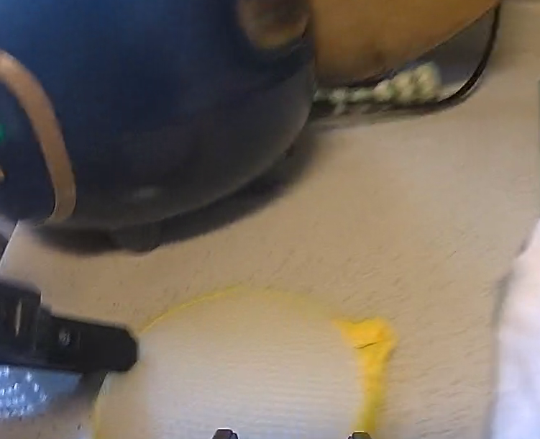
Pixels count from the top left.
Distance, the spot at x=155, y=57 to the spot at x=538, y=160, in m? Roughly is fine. about 0.27 m
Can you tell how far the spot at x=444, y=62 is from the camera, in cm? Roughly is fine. about 42 cm
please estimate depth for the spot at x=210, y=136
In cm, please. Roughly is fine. about 26 cm
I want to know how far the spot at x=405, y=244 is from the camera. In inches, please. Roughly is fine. about 11 in
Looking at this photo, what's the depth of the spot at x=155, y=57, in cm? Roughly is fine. about 22 cm
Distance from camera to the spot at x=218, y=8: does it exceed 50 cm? nope
